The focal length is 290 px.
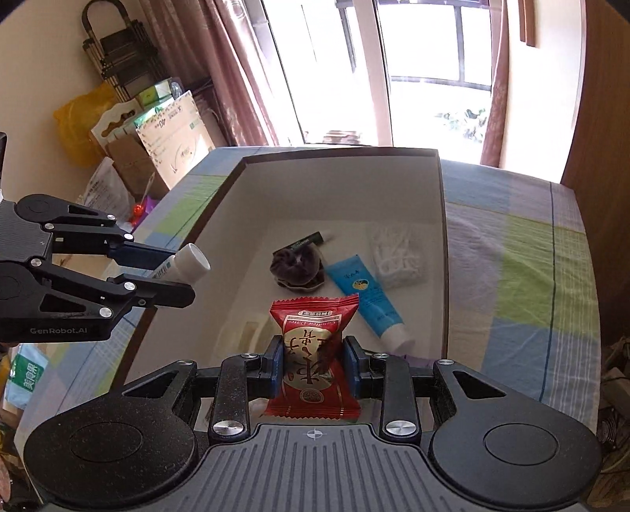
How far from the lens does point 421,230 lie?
366mm

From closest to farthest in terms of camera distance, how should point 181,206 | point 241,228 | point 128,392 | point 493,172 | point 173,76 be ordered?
point 128,392 < point 241,228 < point 493,172 < point 181,206 < point 173,76

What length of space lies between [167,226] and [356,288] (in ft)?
1.31

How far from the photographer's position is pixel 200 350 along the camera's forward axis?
0.30m

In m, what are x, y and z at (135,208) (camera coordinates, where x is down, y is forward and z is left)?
(-0.259, 1.015, 0.725)

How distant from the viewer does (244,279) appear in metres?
0.39

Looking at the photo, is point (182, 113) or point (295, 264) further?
point (182, 113)

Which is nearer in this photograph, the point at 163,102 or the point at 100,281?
the point at 100,281

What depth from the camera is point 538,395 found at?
0.686 ft

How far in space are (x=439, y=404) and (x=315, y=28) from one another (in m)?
1.86

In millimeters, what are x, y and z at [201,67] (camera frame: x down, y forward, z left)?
(-1225, 1356, 677)

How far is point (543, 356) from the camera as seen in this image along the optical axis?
229mm

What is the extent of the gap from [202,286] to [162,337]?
0.07m

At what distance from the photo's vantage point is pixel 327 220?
41.5 centimetres

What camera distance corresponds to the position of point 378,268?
32.4 centimetres

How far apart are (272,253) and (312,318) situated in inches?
10.81

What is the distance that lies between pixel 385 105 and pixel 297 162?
1.34 meters

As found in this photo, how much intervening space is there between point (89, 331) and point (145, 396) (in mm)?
82

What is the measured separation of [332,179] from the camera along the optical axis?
354 mm

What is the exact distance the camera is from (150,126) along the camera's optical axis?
95.3 cm

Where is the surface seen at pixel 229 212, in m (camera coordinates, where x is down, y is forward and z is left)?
(-0.073, 0.344, 0.103)

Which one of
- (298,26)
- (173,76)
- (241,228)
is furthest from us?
(173,76)

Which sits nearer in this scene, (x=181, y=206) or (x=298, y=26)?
(x=181, y=206)
